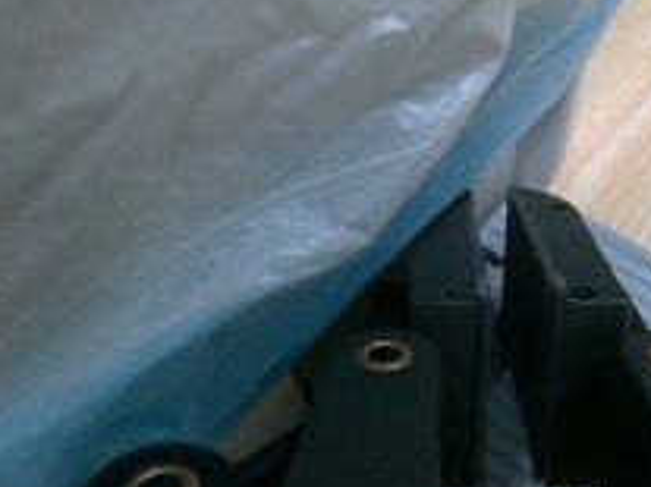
Query: Estimate the distance from the camera to the spot at pixel (419, 375).
Result: It's about 2.5 in away.
Query: What depth would a depth sensor at the camera report for the spot at pixel (589, 362)?
Result: The camera is 2.7 in from the spot at pixel (589, 362).
Query: Can you tell if the spot at pixel (621, 337) is more than 6 in away from the camera? (yes/no)
Result: No
